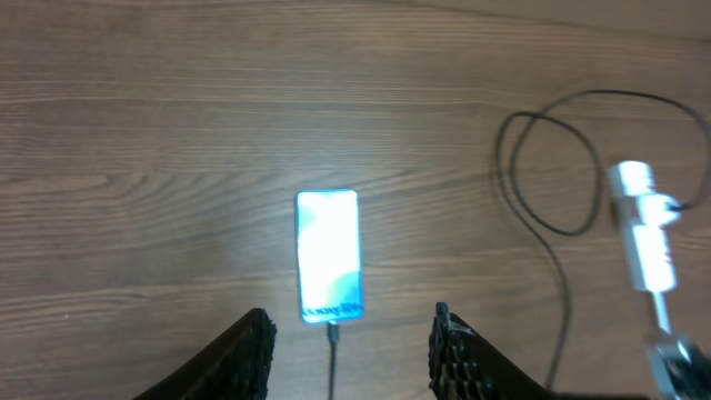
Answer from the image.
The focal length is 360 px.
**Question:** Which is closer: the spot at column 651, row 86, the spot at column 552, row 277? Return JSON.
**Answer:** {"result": "spot at column 552, row 277"}

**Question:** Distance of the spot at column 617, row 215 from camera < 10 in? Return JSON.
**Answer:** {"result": false}

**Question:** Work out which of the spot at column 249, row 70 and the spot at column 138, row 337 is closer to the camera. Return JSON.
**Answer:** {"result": "spot at column 138, row 337"}

